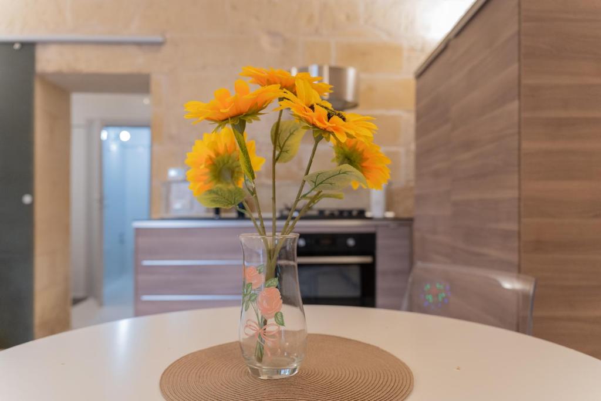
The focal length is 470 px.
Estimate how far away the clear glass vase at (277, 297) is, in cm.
63.5
